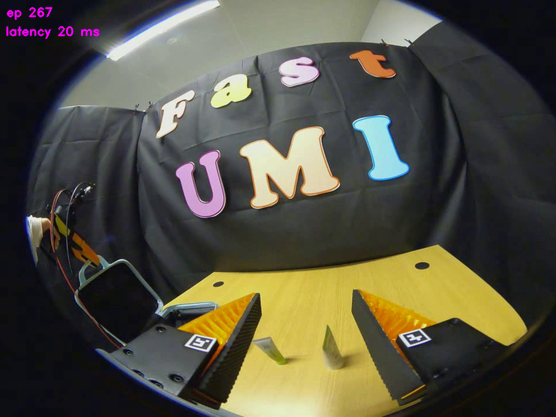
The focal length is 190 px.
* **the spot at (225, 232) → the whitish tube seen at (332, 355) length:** 27.9 inches
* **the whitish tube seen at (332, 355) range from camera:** 7.6 inches
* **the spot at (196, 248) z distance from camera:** 34.6 inches
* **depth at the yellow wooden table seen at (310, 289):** 22.8 inches
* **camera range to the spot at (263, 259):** 31.6 inches
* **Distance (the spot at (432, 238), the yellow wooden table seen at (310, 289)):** 23.0 inches
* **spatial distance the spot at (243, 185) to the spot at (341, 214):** 16.3 inches
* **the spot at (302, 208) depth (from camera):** 28.1 inches
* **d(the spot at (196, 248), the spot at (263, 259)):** 14.5 inches
